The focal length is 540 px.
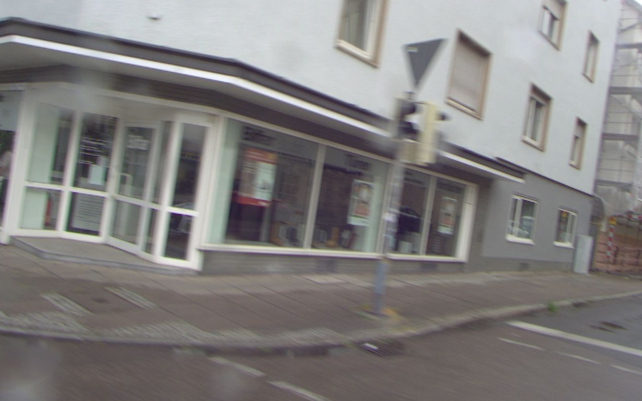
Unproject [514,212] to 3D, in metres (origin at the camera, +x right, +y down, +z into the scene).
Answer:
(6.52, 0.39, 17.82)

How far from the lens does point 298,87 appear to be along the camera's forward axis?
763cm

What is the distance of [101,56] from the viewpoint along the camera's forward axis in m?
6.79

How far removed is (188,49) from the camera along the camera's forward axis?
7737 mm

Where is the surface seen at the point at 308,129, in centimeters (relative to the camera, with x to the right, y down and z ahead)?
(-20, -117, 922)

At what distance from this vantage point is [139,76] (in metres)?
7.57

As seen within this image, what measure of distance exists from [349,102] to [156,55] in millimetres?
4105

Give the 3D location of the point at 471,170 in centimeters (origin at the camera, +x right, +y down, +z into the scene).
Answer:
(379, -72, 1335)

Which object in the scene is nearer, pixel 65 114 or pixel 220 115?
pixel 220 115

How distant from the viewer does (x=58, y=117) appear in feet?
29.2

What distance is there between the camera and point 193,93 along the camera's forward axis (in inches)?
303

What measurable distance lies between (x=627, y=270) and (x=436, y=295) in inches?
793

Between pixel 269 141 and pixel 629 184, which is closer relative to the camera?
pixel 269 141

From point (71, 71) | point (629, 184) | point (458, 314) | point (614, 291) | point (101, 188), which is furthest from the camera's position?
point (629, 184)

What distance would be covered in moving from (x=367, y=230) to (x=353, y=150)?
1857 millimetres

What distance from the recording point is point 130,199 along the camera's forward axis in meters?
9.80

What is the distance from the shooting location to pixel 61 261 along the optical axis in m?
7.55

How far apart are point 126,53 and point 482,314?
645 cm

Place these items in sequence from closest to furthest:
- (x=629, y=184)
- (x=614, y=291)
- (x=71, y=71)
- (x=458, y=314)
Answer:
(x=71, y=71)
(x=458, y=314)
(x=614, y=291)
(x=629, y=184)

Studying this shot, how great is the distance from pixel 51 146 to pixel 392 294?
6.05 m

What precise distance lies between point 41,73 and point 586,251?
62.9 feet

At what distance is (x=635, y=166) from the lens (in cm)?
2609

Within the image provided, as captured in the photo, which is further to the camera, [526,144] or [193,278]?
[526,144]
